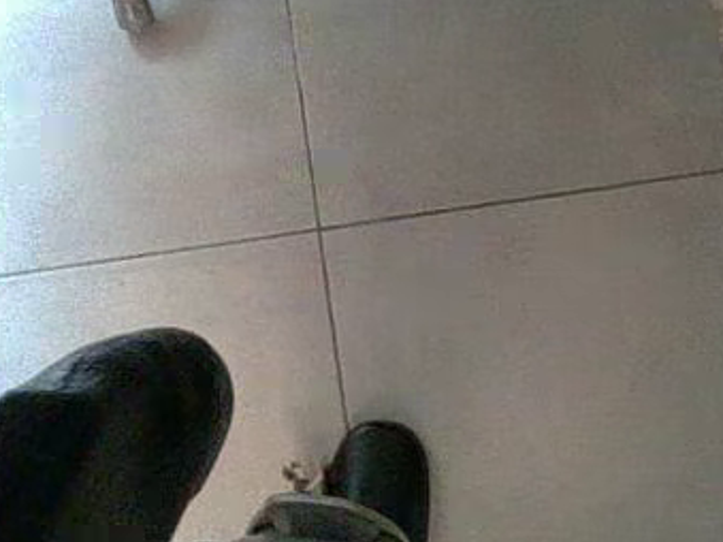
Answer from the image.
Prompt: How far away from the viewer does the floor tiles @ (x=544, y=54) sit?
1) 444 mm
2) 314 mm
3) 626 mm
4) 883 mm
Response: 3) 626 mm

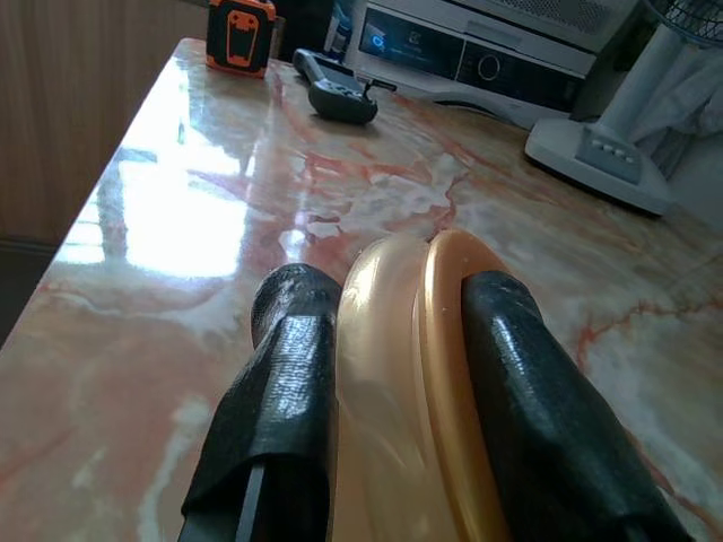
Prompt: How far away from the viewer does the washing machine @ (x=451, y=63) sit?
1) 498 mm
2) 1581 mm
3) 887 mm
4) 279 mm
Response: 3) 887 mm

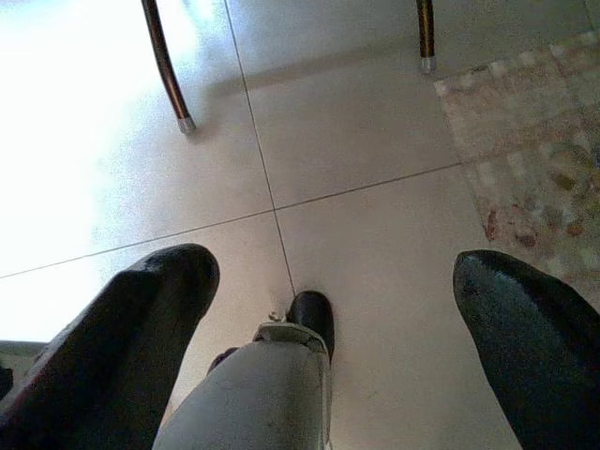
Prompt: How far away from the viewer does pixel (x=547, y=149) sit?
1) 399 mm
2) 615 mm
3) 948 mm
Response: 2) 615 mm

